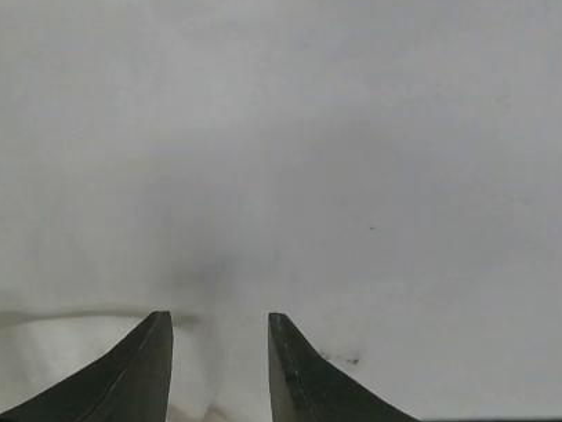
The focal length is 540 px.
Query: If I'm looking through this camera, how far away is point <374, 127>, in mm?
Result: 170 mm
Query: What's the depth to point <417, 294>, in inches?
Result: 7.4 in
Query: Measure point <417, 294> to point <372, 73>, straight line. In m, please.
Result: 0.075 m
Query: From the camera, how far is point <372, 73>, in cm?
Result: 16.6 cm
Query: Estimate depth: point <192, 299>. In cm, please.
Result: 18.0 cm
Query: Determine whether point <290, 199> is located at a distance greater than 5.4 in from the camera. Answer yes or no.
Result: Yes
